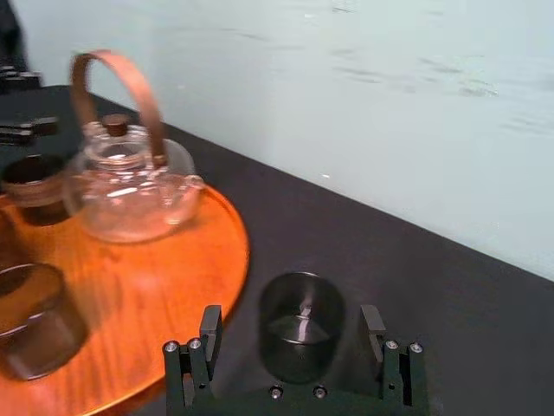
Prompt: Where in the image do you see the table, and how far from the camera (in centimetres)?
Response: <449, 286>, 34.2 centimeters

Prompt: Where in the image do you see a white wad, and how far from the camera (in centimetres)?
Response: Not in frame

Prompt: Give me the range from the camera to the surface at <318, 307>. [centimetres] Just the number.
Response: 28.8

